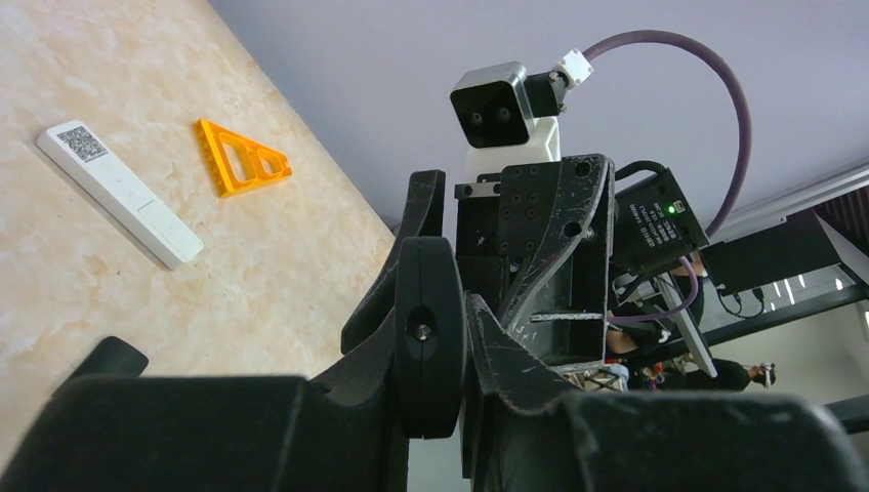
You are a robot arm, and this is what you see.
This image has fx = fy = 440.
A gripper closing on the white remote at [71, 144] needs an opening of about 3.8 cm.
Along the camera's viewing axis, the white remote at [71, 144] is 36.7 cm out.
